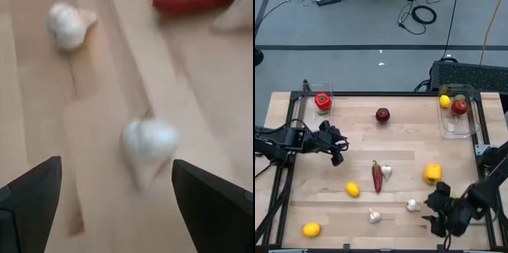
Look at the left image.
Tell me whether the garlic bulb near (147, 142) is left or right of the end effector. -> Right for the garlic bulb near (147, 142).
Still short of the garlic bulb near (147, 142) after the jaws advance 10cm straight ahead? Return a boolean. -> False
